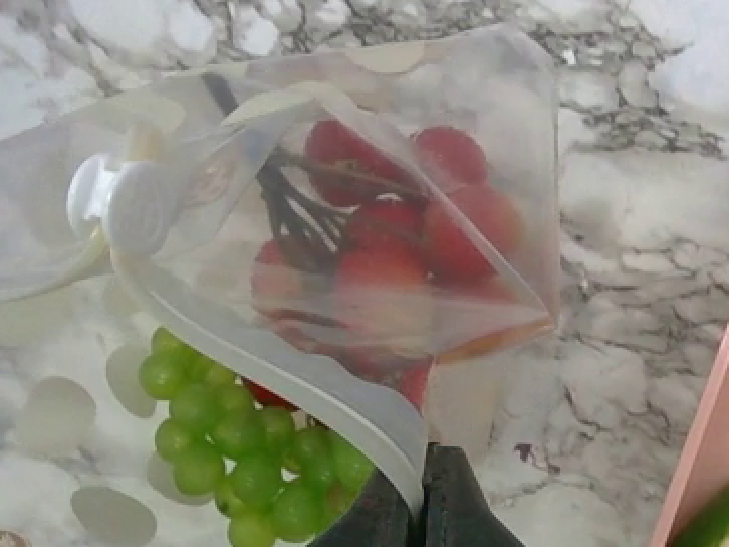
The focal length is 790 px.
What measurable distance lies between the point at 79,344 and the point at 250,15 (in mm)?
213

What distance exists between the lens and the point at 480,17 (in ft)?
1.36

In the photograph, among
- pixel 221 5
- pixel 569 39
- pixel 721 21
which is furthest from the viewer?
pixel 221 5

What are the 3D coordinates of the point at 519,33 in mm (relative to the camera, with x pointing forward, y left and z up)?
(406, -79, 121)

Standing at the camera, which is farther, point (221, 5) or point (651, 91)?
point (221, 5)

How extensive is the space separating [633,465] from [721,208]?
130 millimetres

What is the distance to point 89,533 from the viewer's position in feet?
1.53

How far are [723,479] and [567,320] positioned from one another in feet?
0.35

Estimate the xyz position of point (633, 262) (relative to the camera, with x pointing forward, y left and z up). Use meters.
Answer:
(0.372, -0.130, 0.006)

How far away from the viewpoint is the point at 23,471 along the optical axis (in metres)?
0.49

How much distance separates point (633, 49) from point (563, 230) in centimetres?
9.4

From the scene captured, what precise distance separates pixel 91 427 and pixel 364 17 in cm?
27.9

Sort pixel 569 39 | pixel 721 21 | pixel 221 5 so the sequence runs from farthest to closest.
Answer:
pixel 221 5 → pixel 569 39 → pixel 721 21

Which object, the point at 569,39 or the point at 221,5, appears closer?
the point at 569,39

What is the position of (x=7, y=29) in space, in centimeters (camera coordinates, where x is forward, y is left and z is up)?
(52.5, 21.5, 14.6)

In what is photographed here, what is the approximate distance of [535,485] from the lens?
0.38m

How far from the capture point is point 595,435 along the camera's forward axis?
0.37 meters

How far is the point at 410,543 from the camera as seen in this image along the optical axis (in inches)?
3.70

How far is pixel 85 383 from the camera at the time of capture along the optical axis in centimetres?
47.8

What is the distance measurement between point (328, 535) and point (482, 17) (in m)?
0.36

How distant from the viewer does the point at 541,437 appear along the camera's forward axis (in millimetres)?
378

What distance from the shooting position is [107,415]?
471 millimetres
